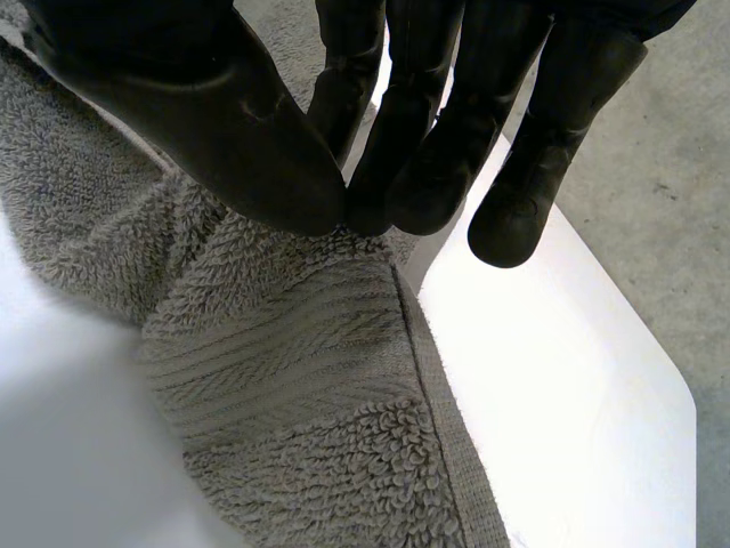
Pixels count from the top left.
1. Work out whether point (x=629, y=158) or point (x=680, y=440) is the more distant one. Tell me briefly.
Point (x=629, y=158), it's more distant.
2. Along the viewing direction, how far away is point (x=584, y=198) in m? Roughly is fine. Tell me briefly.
Roughly 0.58 m.
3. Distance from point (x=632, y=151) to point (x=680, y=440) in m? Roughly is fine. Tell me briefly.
approx 0.33 m
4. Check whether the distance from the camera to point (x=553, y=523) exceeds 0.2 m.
Yes.
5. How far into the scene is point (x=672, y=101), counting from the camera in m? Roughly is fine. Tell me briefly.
Depth: 0.50 m.
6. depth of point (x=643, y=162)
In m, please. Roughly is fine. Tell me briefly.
It's 0.53 m away.
